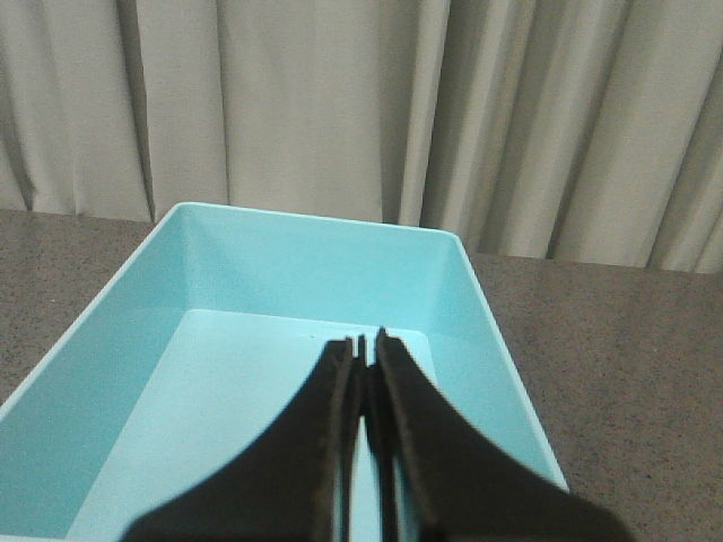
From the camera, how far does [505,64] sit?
644mm

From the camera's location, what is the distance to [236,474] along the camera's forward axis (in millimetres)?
67

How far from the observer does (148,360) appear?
1.342 ft

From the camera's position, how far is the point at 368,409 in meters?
0.117

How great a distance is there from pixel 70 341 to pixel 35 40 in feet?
1.421

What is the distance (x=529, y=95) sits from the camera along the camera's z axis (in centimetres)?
66.6

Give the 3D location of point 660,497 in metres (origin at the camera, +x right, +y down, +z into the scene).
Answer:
(0.198, 0.167, 0.371)

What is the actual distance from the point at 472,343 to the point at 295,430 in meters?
0.311

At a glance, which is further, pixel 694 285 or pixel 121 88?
pixel 694 285

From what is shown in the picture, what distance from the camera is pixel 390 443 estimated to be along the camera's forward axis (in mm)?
91

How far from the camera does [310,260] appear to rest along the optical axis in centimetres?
48.5

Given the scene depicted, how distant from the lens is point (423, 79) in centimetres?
62.1

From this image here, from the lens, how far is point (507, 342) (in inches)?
20.81

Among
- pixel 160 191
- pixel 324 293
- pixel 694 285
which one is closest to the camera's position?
pixel 324 293

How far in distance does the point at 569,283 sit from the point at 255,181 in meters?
0.395

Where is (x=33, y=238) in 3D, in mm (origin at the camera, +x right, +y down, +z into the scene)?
(-355, -8, 602)

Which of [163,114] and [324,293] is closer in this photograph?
[324,293]

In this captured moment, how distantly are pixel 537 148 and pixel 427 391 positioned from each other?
634 millimetres

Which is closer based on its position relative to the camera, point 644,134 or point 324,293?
point 324,293

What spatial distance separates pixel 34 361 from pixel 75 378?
160 millimetres

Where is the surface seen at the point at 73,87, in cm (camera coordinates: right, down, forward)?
(-30.2, -16.6, 58.4)

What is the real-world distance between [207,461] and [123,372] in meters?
0.079

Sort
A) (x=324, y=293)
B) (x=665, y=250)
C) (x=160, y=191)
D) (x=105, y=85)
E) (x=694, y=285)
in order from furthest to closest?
(x=665, y=250) > (x=694, y=285) > (x=160, y=191) > (x=105, y=85) > (x=324, y=293)
